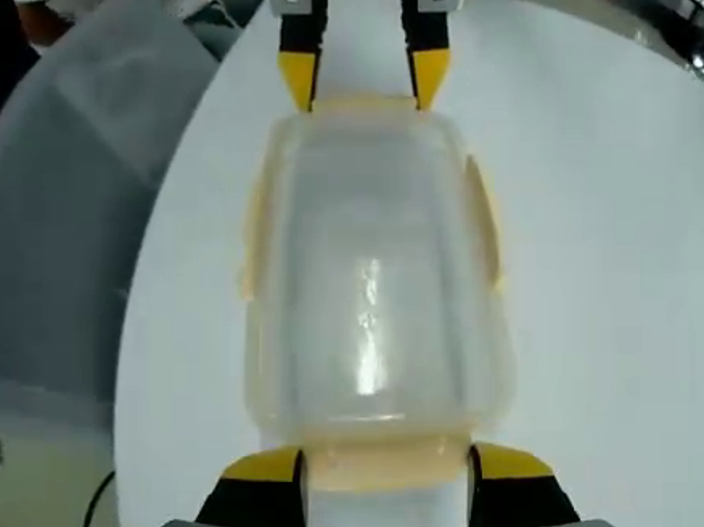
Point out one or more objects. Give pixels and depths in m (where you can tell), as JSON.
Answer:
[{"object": "white table", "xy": [637, 261], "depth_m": 0.223}, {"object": "clear plastic container", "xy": [372, 277]}, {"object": "grey mesh chair", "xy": [42, 196]}]

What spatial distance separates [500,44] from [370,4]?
7.98 inches

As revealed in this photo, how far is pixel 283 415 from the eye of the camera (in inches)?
6.32

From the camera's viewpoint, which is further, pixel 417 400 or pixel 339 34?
pixel 339 34

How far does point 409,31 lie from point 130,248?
283 millimetres

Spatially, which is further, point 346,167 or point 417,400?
point 346,167

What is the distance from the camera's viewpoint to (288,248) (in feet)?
0.653

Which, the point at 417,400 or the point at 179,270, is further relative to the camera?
the point at 179,270

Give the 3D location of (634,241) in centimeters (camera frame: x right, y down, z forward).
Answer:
(25.4, -2.5, 23.1)

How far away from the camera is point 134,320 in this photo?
0.224 m

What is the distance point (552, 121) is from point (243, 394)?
0.375m

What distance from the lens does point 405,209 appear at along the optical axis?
0.206m

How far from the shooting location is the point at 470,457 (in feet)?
0.304

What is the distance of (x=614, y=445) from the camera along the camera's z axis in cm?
16.6

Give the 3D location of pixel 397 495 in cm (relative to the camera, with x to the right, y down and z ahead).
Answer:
(2.5, 14.1, 17.1)

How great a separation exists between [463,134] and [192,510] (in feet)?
1.215

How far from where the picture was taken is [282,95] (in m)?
0.311

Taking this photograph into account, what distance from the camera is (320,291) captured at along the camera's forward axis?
0.615 ft
